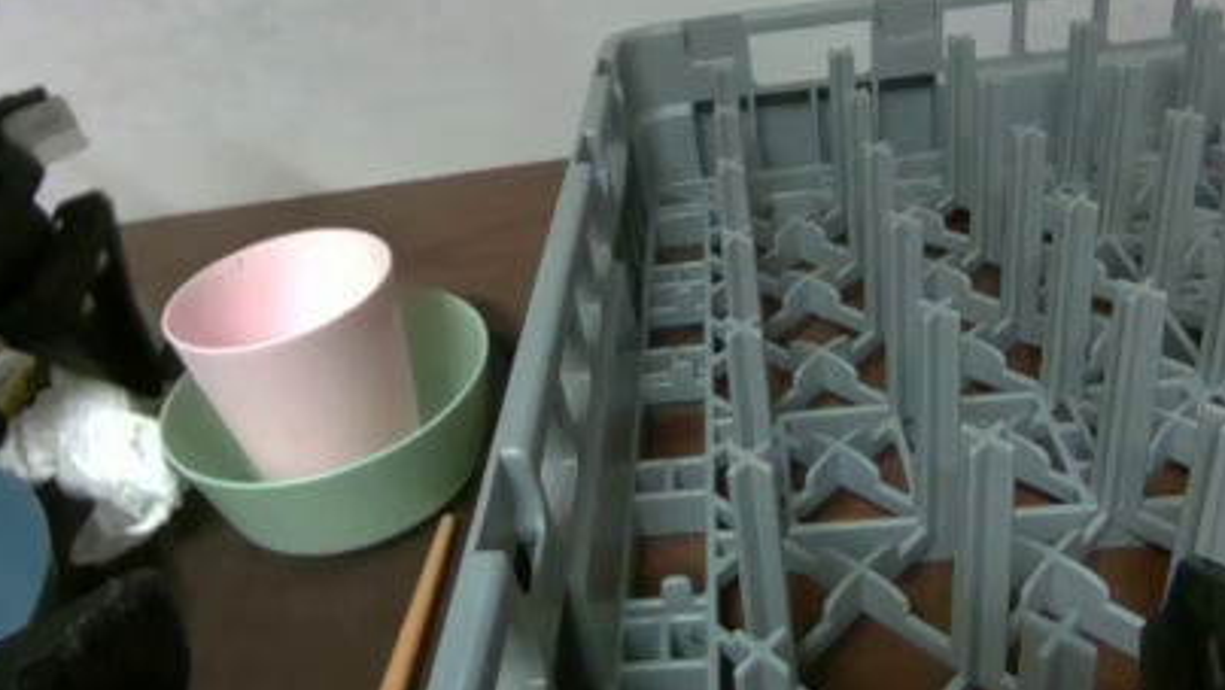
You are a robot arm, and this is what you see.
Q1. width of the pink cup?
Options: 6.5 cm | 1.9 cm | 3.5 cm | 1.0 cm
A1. 6.5 cm

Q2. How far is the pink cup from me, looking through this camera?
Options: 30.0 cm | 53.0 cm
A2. 30.0 cm

